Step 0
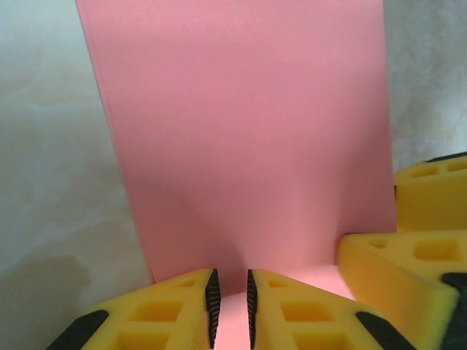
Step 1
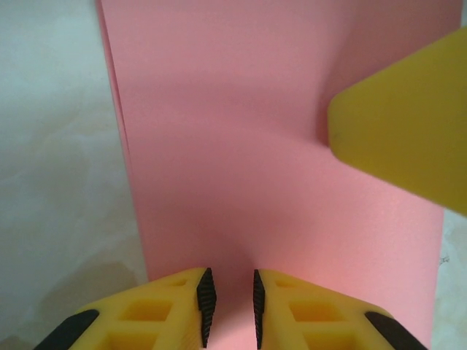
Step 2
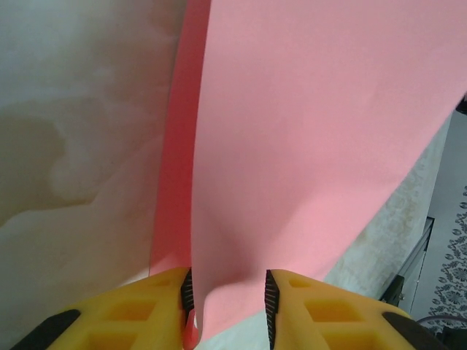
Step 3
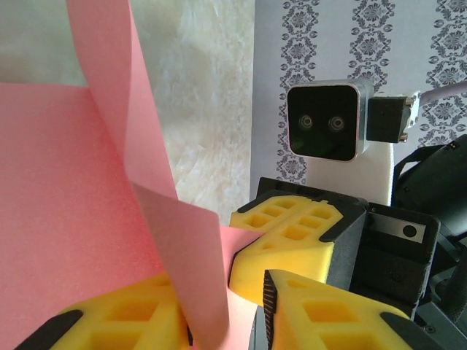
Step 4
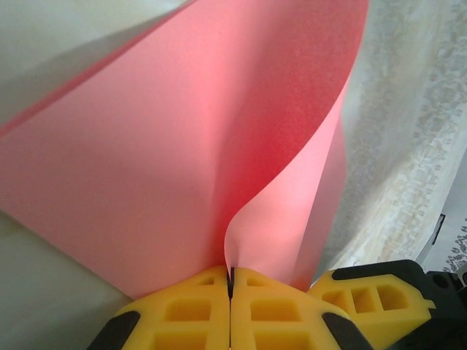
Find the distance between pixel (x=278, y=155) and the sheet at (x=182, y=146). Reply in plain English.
Between pixel (x=278, y=155) and the sheet at (x=182, y=146), the distance is 4.1 cm.
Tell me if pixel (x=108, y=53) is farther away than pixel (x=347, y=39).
No
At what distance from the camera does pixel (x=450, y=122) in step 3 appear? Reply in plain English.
The camera's distance to pixel (x=450, y=122) in step 3 comes out to 51.3 cm.
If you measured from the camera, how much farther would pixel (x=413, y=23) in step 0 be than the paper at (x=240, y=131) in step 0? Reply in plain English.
Subtracting the depth of the paper at (x=240, y=131) in step 0 from that of pixel (x=413, y=23) in step 0 gives 5.3 cm.
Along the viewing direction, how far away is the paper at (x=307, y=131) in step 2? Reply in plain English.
The paper at (x=307, y=131) in step 2 has a depth from the camera of 10.6 cm.
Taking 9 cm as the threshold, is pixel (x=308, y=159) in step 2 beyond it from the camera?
Yes
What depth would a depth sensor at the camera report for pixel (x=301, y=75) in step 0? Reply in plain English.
Relative to the camera, pixel (x=301, y=75) in step 0 sits at a depth of 10.3 cm.
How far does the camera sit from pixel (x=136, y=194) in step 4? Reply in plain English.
Pixel (x=136, y=194) in step 4 lies at roughly 6.2 cm from the camera.
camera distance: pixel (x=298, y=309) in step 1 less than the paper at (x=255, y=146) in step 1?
Yes
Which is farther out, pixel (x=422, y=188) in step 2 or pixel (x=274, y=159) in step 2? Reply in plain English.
Between pixel (x=274, y=159) in step 2 and pixel (x=422, y=188) in step 2, the one that lies farther from the camera is pixel (x=422, y=188) in step 2.
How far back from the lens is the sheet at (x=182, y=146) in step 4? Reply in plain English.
The camera's distance to the sheet at (x=182, y=146) in step 4 comes out to 6.6 cm.
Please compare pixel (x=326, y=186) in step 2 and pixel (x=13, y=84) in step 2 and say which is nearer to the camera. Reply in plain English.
For pixel (x=326, y=186) in step 2 versus pixel (x=13, y=84) in step 2, closer to the camera is pixel (x=13, y=84) in step 2.
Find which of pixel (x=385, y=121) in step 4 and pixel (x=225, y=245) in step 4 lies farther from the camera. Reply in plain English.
From the camera's viewpoint, the farther of pixel (x=385, y=121) in step 4 and pixel (x=225, y=245) in step 4 is pixel (x=385, y=121) in step 4.
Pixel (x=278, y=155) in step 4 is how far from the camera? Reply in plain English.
The picture puts pixel (x=278, y=155) in step 4 at a depth of 9.6 cm.
